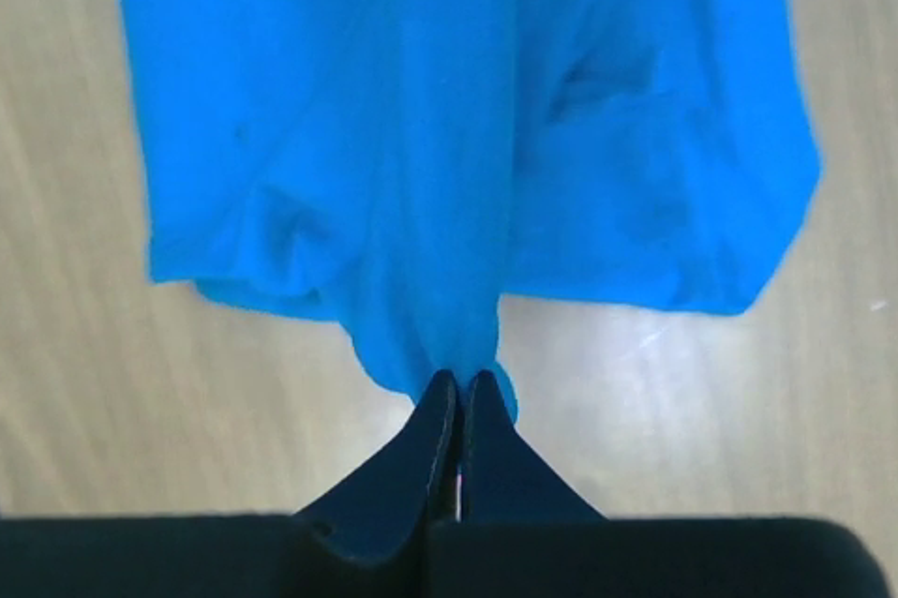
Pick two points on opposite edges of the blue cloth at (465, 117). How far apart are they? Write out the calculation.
Real span ≈ 24.0 cm
Edges: (137, 117), (805, 117)
Span in pixels = 805 - 137 = 668 px
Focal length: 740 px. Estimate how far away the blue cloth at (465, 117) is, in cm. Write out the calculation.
Distance from the camera = focal length * real span / span in pixels = 740 * 24.0 / 668 = 26.6 cm
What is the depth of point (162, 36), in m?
0.26
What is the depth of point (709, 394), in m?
0.29
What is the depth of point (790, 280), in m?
0.28
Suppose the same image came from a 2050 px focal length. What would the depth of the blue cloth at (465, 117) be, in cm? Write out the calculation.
Distance from the camera = focal length * real span / span in pixels = 2050 * 24.0 / 668 = 73.7 cm
